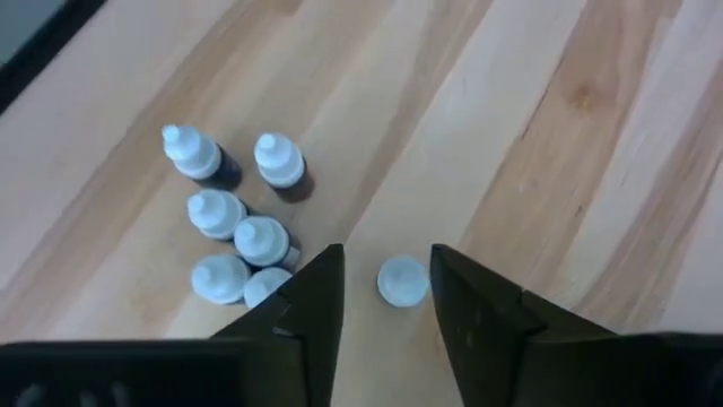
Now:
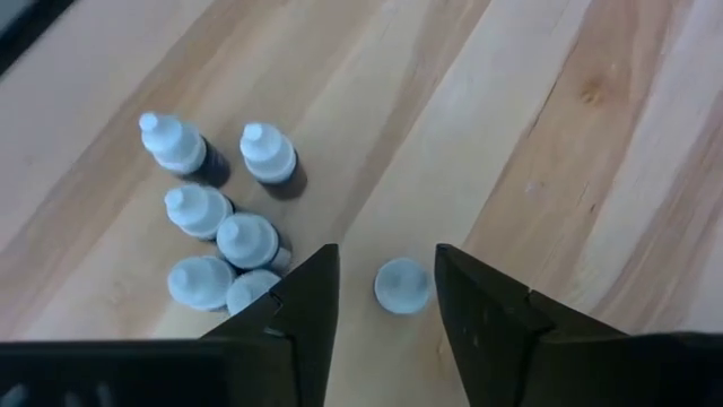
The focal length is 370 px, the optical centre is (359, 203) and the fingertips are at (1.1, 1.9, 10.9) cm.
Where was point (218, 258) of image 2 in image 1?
[235, 256]
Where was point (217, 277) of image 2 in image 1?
[235, 274]
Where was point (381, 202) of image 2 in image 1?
[383, 204]
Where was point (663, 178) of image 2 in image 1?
[646, 180]
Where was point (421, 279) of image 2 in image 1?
[420, 274]
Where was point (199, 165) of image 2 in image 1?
[214, 171]
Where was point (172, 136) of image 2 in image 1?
[192, 146]
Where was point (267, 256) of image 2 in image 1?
[279, 254]
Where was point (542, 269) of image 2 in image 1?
[533, 266]
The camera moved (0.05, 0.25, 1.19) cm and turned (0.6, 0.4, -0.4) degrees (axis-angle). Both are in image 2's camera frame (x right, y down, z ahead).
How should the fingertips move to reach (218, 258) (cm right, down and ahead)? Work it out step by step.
Match in image 1: (235, 256)
Lens distortion: small
Without the rotation = (235, 256) rotated by (-0.6, -0.4, 0.4) degrees = (232, 259)
Disparity in x = 232 − 218 = 14 px
Pixels from centre = 232 − 359 = -127 px
Depth = (focal length × move right − pixels from centre × move ahead) ÷ disparity = (370 × 0.05 − (-127) × 1.19) ÷ 14 = (18.5 − (-151.13)) ÷ 14 = 169.63 ÷ 14 = 12.1 cm
Right of the camera = (x − centre x) × depth ÷ focal length = (218 − 359) × 12.1 ÷ 370 = -4.6 cm
Down from the camera = (y − centre y) × depth ÷ focal length = (258 − 203) × 12.1 ÷ 370 = 1.8 cm
Offset = (right, down, depth) − fingertips = (-4.6, 1.8, 12.1) − (1.1, 1.9, 10.9) = (-5.7, -0.1, 1.2) cm
Between the fingers? no
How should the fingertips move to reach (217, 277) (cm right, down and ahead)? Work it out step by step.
Match in image 1: (235, 274)
Lens distortion: small
Without the rotation = (235, 274) rotated by (-0.6, -0.4, 0.4) degrees = (231, 277)
Disparity in x = 231 − 217 = 14 px
Pixels from centre = 231 − 359 = -128 px
Depth = (focal length × move right − pixels from centre × move ahead) ÷ disparity = (370 × 0.05 − (-128) × 1.19) ÷ 14 = (18.5 − (-152.32)) ÷ 14 = 170.82 ÷ 14 = 12.2 cm
Right of the camera = (x − centre x) × depth ÷ focal length = (217 − 359) × 12.2 ÷ 370 = -4.7 cm
Down from the camera = (y − centre y) × depth ÷ focal length = (277 − 203) × 12.2 ÷ 370 = 2.4 cm
Offset = (right, down, depth) − fingertips = (-4.7, 2.4, 12.2) − (1.1, 1.9, 10.9) = (-5.8, 0.5, 1.3) cm
Between the fingers? no
